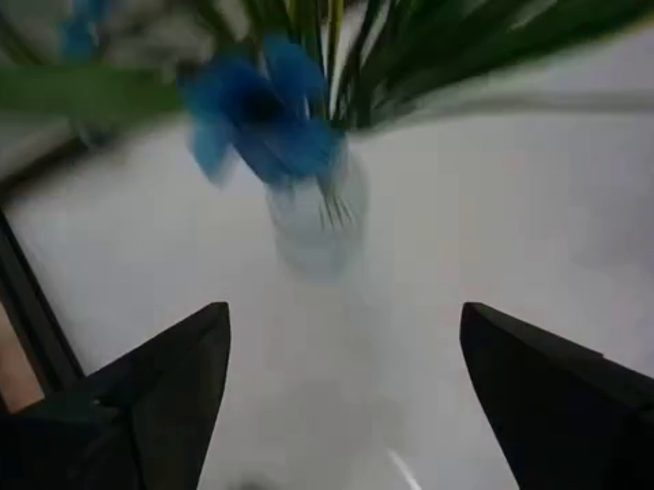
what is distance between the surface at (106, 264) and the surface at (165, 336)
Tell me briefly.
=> Just about 11.0in.
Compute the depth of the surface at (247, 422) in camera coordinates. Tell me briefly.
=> Approximately 11.5in.
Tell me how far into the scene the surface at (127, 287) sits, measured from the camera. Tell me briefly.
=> The surface at (127, 287) sits about 12.6in away.
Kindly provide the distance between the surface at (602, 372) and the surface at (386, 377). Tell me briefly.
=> My estimate is 9.5in.
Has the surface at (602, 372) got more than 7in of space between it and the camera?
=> No
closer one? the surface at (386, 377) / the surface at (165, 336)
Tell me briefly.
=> The surface at (165, 336), I think.
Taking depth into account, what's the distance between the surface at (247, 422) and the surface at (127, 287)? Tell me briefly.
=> That's roughly 5.2in.
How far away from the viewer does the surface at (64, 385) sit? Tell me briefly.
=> Roughly 11.4in.
